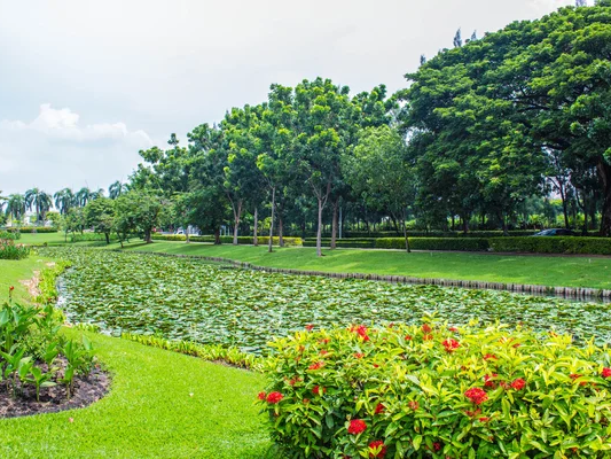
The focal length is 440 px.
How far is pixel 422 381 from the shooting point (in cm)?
294

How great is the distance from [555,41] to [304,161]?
1635cm

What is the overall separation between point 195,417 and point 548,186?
32710 mm

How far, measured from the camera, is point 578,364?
9.65ft

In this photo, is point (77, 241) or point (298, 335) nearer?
point (298, 335)

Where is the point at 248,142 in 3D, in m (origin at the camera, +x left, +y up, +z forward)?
(4.78, 7.24, 37.32)

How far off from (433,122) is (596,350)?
26702mm

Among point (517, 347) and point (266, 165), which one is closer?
point (517, 347)

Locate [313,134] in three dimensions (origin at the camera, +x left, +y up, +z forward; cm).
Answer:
(-58, 674, 3164)

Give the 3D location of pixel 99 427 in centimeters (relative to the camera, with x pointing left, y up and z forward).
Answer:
(218, -209, 476)

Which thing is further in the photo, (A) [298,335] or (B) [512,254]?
(B) [512,254]

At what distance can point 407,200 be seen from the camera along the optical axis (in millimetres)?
30023

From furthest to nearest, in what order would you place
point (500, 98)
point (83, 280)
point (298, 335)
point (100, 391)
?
1. point (500, 98)
2. point (83, 280)
3. point (100, 391)
4. point (298, 335)

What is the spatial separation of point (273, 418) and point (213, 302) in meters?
11.7

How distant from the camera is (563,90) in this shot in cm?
2110

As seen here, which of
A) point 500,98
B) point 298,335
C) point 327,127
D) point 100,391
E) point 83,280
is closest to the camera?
point 298,335

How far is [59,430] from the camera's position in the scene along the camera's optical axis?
4673 mm

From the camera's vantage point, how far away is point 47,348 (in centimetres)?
579

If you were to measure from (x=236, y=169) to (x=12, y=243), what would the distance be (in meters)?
17.2

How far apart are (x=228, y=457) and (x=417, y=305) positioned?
1065 cm

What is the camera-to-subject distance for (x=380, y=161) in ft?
91.4

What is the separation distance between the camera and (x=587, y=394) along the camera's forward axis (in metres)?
2.85

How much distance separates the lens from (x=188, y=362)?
24.0ft
